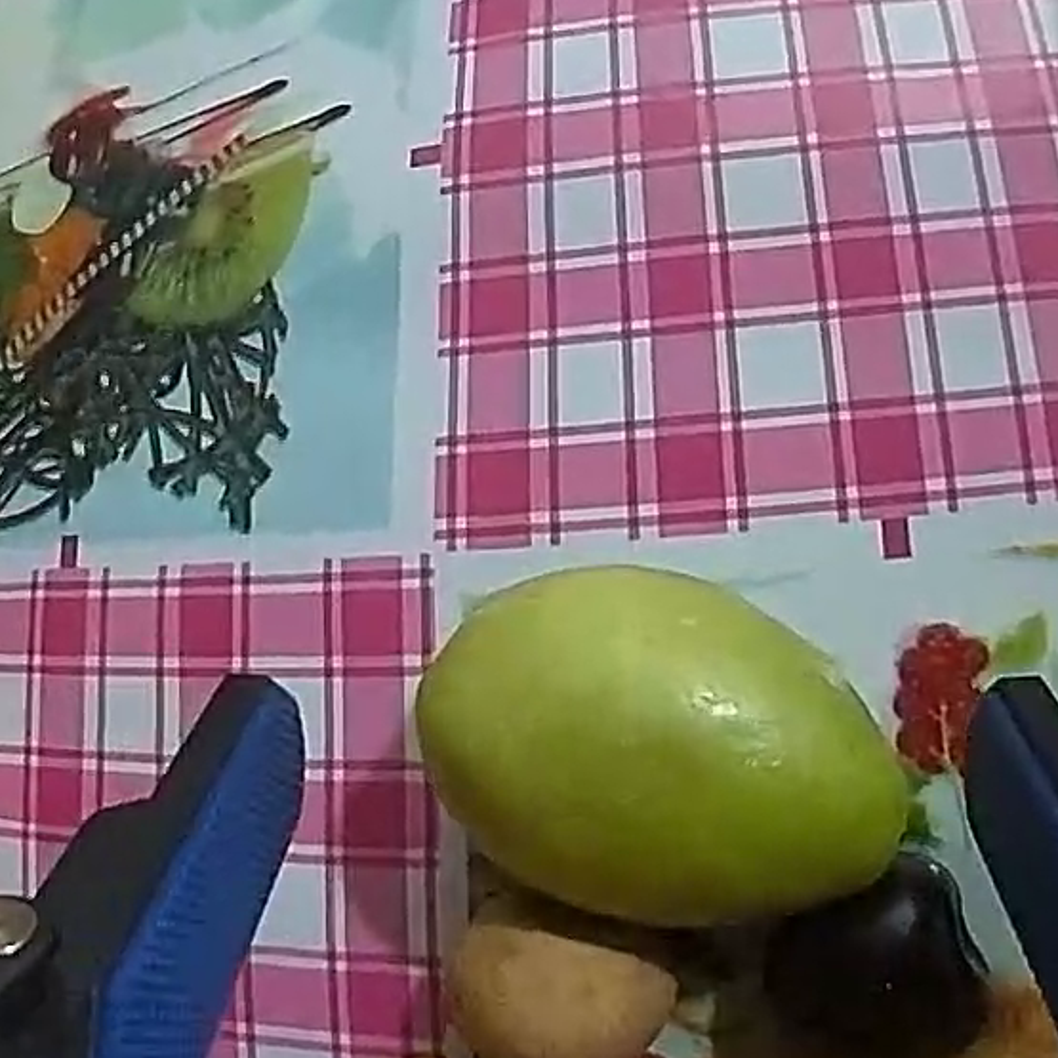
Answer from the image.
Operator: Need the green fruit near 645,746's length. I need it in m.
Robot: Roughly 0.053 metres.
